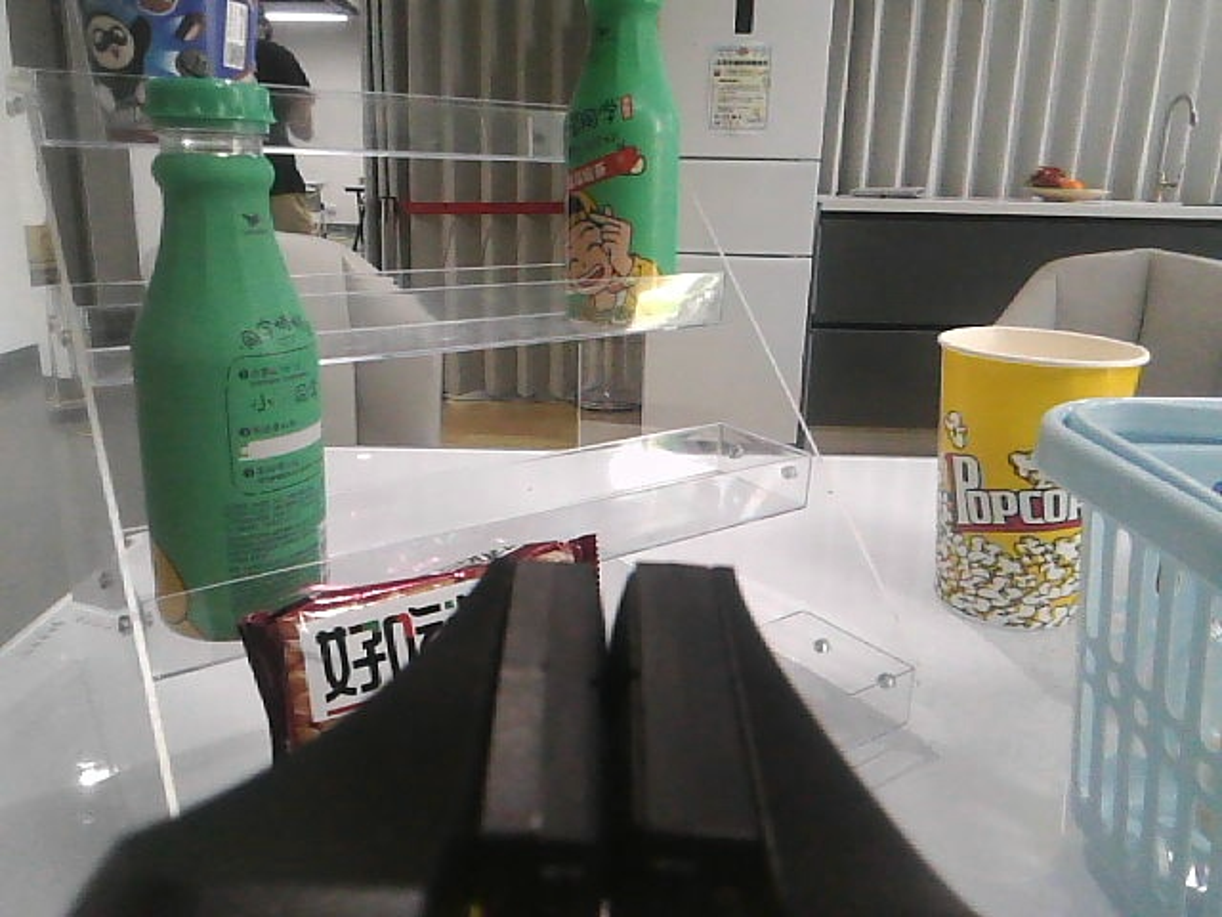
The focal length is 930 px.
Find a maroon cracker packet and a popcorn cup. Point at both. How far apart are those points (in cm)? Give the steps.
Maroon cracker packet: at (325, 654), depth ~ 32.5 cm
Popcorn cup: at (1007, 524), depth ~ 57.7 cm
Gap in the image plane ~ 34.1 cm
Depth gap = 57.7 - 32.5 = 25.2 cm
Straight-line distance = sqrt(gap in the image plane**2 + depth gap**2) = sqrt(34.1**2 + 25.2**2) = 42.4 cm
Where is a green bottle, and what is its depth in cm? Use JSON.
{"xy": [222, 339], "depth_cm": 33.2}
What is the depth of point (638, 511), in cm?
44.8
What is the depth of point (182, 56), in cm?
45.7
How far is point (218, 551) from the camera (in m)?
0.346
